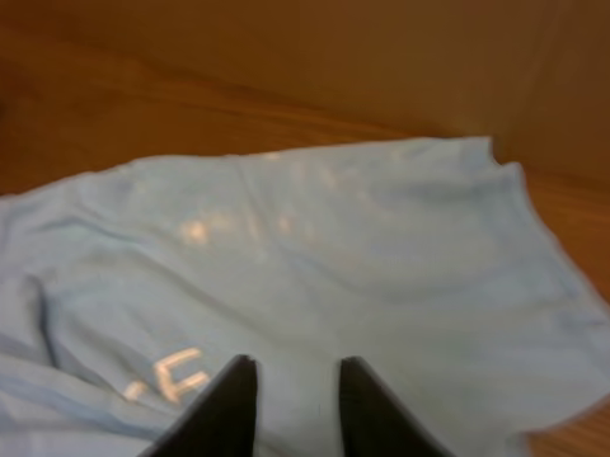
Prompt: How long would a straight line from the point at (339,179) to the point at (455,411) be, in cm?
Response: 14.4 centimetres

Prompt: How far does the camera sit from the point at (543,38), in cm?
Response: 21.0 centimetres

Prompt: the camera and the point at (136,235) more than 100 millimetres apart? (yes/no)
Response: yes

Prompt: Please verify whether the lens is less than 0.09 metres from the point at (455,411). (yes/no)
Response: no

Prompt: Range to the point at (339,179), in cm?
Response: 26.2 centimetres

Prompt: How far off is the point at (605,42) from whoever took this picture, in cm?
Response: 20.0 centimetres

